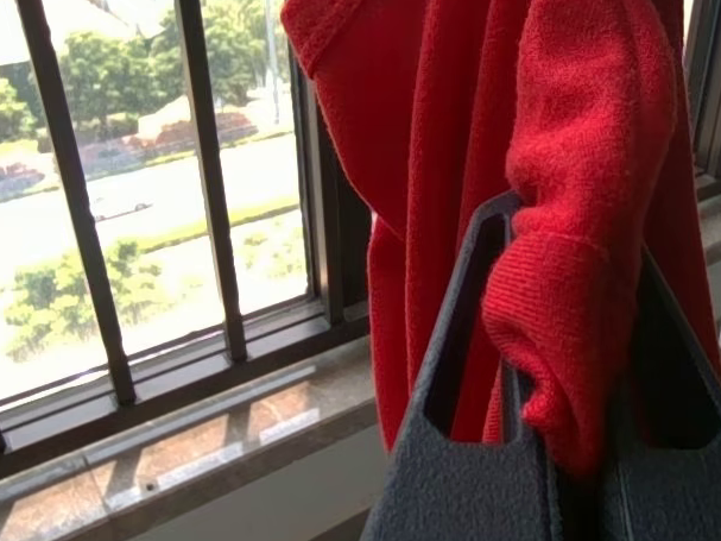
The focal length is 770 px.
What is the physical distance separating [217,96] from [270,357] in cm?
31.4

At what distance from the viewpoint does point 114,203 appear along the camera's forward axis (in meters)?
0.865

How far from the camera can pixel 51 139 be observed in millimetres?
806

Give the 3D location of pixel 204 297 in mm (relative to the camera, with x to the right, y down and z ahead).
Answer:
(-181, 32, 959)

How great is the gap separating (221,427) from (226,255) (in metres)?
0.208

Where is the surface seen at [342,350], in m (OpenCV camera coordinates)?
(-0.020, 0.105, 1.042)

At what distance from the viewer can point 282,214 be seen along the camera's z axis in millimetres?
979

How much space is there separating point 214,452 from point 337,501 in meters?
0.193

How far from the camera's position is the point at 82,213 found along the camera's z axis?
83.0 centimetres

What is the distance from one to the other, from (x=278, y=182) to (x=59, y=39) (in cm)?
28.7

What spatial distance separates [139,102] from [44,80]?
3.65 inches

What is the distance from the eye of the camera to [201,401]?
971 millimetres

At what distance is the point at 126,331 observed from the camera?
3.018ft

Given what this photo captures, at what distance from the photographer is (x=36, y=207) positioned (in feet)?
2.718

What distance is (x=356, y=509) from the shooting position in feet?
3.406

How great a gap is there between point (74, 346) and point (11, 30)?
1.113 feet

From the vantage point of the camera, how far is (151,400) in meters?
0.906

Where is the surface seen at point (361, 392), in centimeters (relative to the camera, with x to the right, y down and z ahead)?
(0.4, 15.2, 98.3)
